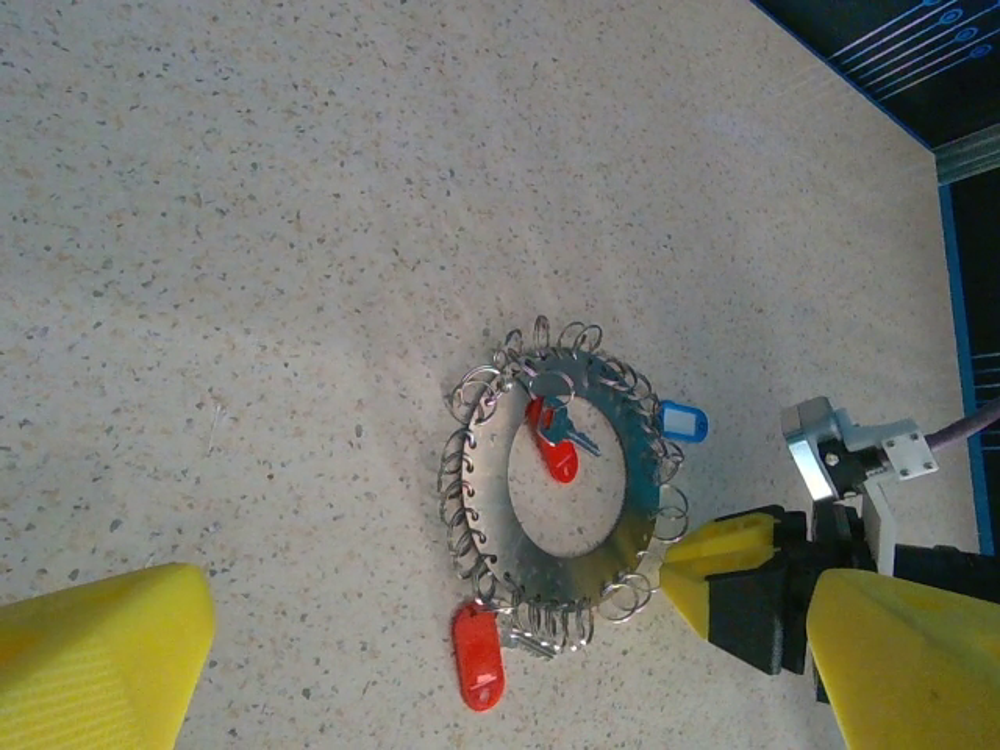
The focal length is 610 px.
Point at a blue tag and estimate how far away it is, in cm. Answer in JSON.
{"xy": [683, 421], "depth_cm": 37.9}
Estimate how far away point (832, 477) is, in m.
0.27
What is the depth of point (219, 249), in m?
0.24
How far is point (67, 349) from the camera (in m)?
0.21
